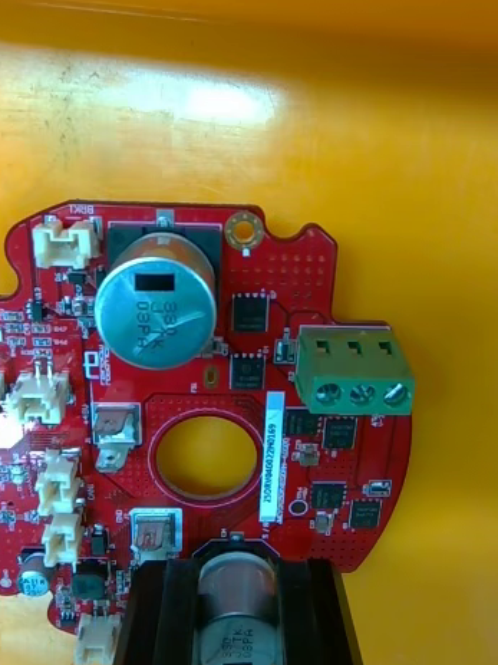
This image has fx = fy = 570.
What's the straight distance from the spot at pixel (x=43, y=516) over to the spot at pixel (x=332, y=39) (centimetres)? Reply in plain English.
roughly 10.6 cm

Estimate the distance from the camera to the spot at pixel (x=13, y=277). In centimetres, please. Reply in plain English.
Looks like 10.8 cm.

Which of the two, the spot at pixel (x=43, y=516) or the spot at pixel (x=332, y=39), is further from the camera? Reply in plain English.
The spot at pixel (x=43, y=516), it's more distant.

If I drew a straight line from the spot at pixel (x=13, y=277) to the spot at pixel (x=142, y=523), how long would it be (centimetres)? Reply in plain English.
5.7 cm

